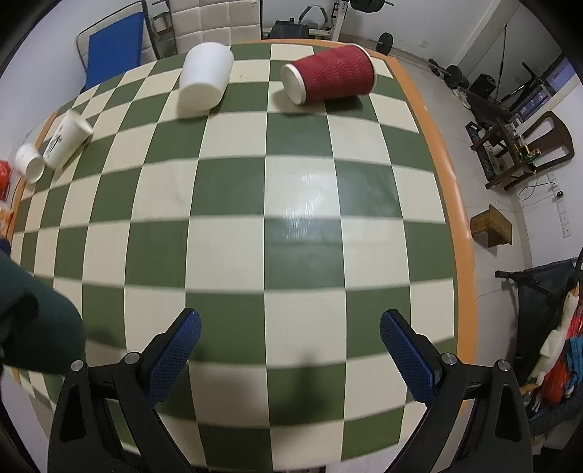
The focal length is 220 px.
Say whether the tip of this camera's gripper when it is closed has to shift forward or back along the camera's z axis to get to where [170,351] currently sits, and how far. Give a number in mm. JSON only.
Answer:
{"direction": "back", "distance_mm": 51}

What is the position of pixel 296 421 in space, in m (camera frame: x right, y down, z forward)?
(0.007, 0.184, 0.184)

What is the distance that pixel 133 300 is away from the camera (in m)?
0.196

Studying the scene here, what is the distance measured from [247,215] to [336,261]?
0.332 feet

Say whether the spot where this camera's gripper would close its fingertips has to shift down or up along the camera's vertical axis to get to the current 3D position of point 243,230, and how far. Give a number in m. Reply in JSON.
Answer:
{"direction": "up", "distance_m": 0.053}

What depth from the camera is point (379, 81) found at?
0.985ft

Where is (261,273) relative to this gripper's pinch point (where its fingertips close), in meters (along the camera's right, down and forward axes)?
(-0.028, -0.011, 0.086)

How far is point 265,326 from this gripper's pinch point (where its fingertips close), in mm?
89

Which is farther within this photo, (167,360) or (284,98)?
(284,98)

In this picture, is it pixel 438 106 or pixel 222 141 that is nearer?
pixel 222 141

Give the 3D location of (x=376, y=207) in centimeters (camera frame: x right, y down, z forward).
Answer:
(9.9, -4.6, 24.1)

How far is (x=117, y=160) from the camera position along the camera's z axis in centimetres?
22.8

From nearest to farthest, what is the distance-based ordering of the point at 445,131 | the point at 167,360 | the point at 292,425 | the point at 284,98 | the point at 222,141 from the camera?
the point at 167,360, the point at 292,425, the point at 222,141, the point at 284,98, the point at 445,131

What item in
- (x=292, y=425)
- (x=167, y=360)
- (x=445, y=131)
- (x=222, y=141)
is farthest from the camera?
(x=445, y=131)

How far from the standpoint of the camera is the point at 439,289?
0.228 metres

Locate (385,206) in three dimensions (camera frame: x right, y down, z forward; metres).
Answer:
(0.112, -0.047, 0.243)

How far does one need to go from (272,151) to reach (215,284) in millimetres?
161

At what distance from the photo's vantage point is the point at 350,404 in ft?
0.631

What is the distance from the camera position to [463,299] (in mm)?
227

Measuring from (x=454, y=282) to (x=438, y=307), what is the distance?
0.141ft

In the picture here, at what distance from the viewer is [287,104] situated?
0.264 m

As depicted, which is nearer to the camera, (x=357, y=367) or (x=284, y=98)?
(x=357, y=367)

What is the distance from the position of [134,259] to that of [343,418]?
290mm

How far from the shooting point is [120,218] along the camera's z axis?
0.699 ft

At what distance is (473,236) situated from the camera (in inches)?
42.49

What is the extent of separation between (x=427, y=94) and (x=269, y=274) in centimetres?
221.4

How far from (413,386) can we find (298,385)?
0.509 feet
